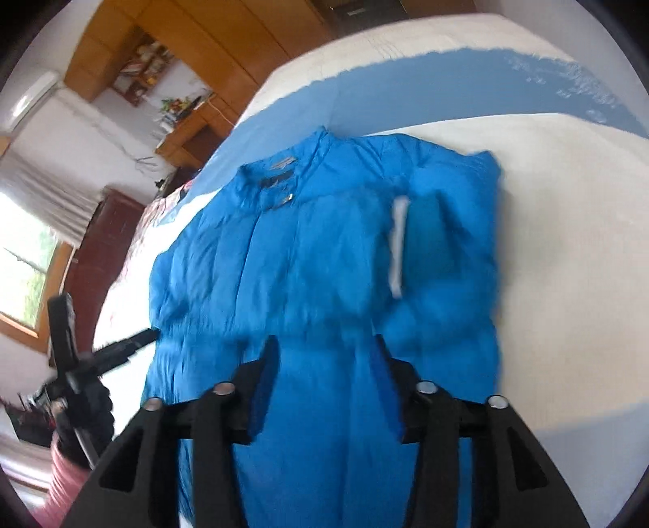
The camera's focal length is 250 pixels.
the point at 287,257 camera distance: 9.0 inches
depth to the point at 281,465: 6.0 inches
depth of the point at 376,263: 6.9 inches
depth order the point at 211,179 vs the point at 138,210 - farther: the point at 138,210
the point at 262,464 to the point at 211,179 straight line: 20.3 inches
